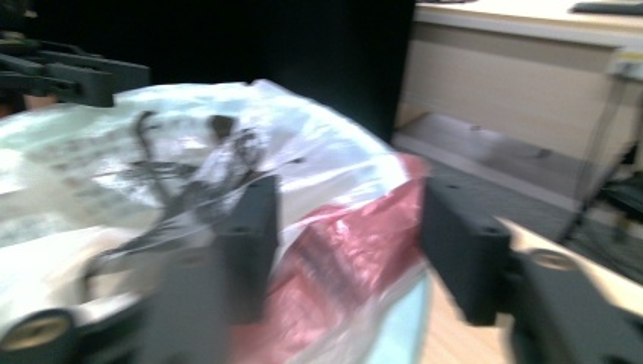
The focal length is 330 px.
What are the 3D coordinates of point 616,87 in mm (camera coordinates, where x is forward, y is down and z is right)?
(1105, -322, 1002)

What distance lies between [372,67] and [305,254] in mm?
1439

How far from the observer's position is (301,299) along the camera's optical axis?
0.092m

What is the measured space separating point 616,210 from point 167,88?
3.777 feet

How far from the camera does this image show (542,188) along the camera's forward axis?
1543 mm

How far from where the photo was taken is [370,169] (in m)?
0.156

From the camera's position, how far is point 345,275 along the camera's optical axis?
9.4cm

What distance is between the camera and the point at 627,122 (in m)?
1.124

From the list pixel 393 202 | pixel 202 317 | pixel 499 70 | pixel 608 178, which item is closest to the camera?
pixel 202 317

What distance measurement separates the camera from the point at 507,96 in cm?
140.5

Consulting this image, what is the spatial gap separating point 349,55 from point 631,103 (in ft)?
3.330

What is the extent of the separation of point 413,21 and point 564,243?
954 mm

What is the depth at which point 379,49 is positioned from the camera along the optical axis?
4.462 ft

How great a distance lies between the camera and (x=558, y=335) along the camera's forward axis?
50mm

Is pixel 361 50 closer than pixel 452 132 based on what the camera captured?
Yes

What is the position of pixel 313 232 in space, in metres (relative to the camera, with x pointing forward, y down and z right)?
(0.103, 0.016, -0.002)

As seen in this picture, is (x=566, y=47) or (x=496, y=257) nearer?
(x=496, y=257)

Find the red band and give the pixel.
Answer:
(349,251)
